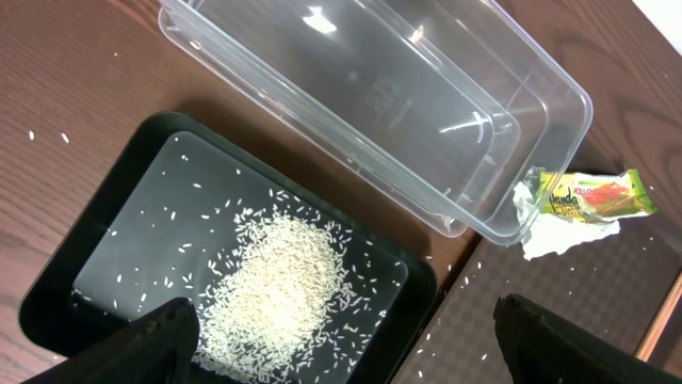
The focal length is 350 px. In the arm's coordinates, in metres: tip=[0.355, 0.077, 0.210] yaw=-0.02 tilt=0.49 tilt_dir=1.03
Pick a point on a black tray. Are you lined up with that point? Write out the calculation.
Black tray: pixel (176, 155)
Spot straight below the gripper: (278, 222)
Offset right in the picture ~ -0.082 m
Offset up in the picture ~ 0.056 m
Picture right, in the arm's axes = (cos(yaw), sin(yaw)) = (cos(-0.02), sin(-0.02)) = (1.000, -0.020)
Picture up, in the arm's axes = (-sin(yaw), cos(yaw)) = (0.020, 1.000)
Move = offset right * picture right + offset up * picture up = -0.082 * (1.000, -0.020) + 0.056 * (0.020, 1.000) = (-0.081, 0.058) m
Goal = tip + move = (0.355, 0.077) + (-0.081, 0.058) = (0.274, 0.135) m
Length of the move = sqrt((-0.081)**2 + 0.058**2) = 0.100 m
Lined up (within 0.02 m)? 0.100 >= 0.02, so no
